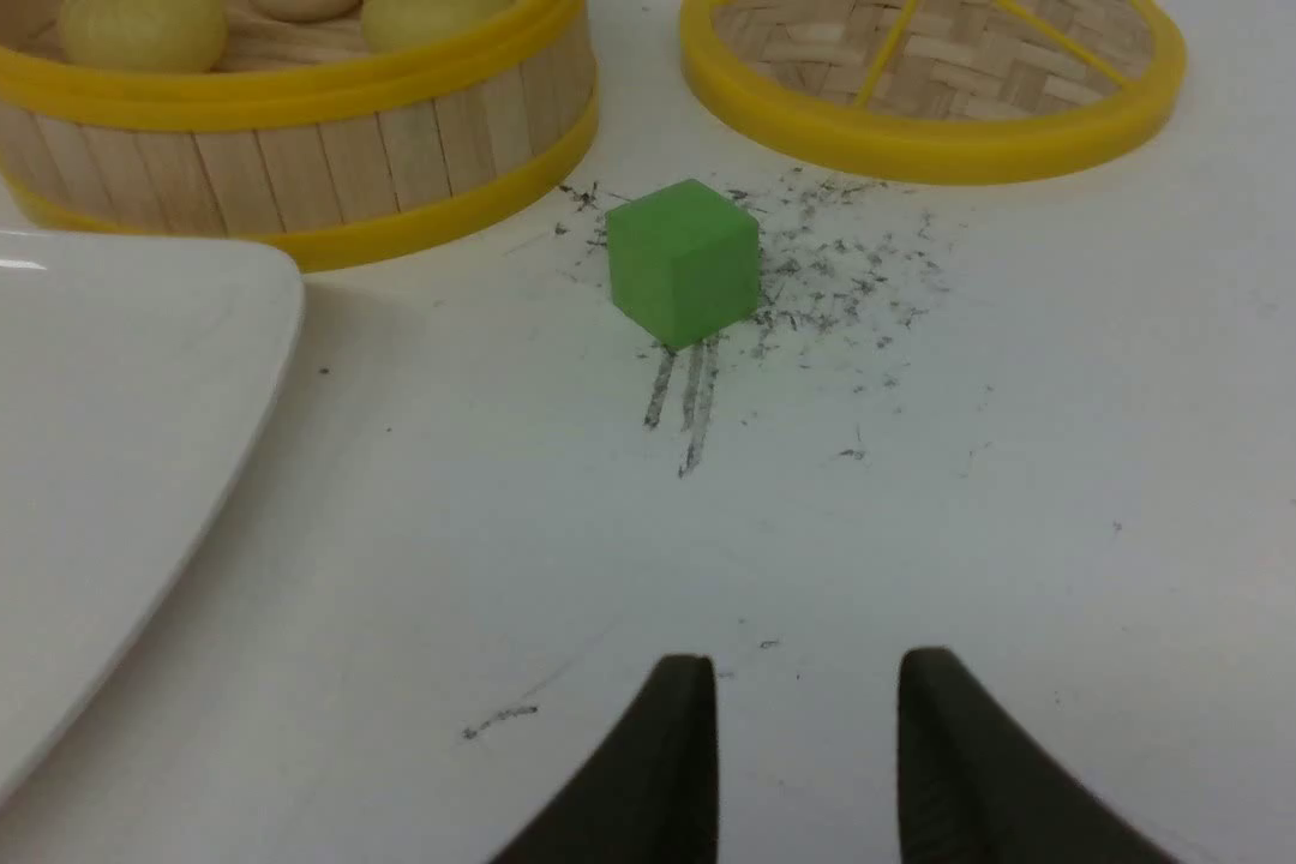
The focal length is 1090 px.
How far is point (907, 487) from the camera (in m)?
0.30
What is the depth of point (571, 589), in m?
0.27
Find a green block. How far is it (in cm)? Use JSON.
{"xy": [681, 261], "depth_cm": 32.0}
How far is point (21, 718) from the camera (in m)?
0.23
